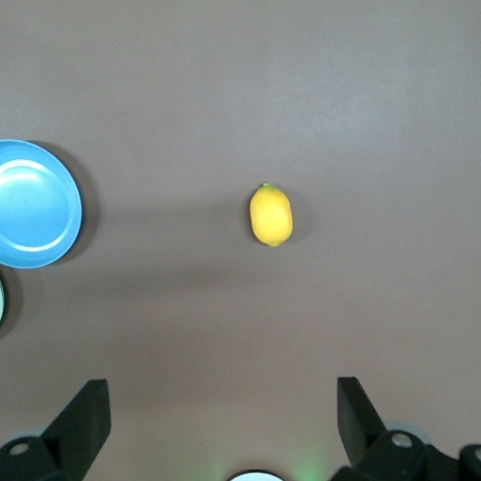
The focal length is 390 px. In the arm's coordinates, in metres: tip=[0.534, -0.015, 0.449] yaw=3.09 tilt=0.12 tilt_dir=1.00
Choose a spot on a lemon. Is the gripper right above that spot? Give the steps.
Lemon: at (271, 212)
Where the gripper would land: (255, 223)
Error right in the picture ≈ 0.021 m
Error up in the picture ≈ 0.016 m
Picture right, in the arm's axes = (cos(yaw), sin(yaw)) = (cos(3.09), sin(3.09)) = (-0.999, 0.052)
Picture up, in the arm's axes = (-sin(yaw), cos(yaw)) = (-0.052, -0.999)
Move = error right × picture right + error up × picture up = 0.021 × (-0.999, 0.052) + 0.016 × (-0.052, -0.999) = (-0.022, -0.015) m
Goal = tip + move = (0.534, -0.015) + (-0.022, -0.015) = (0.512, -0.030) m
Distance to move = √((-0.022)² + (-0.015)²) = 0.027 m
Lined up (within 0.02 m)? 0.027 ≥ 0.02, so no
